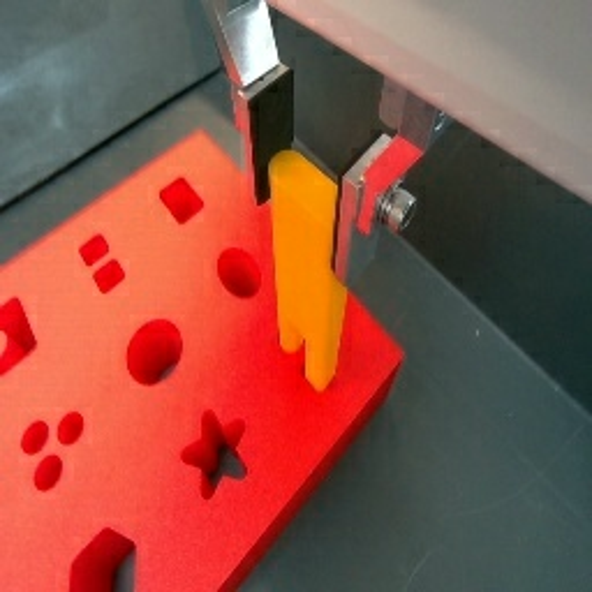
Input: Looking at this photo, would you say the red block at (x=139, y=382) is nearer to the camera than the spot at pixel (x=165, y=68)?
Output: yes
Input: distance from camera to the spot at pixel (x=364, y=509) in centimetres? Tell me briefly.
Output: The depth is 23.8 cm.
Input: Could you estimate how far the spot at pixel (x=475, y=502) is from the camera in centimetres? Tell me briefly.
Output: That's 23.9 cm.
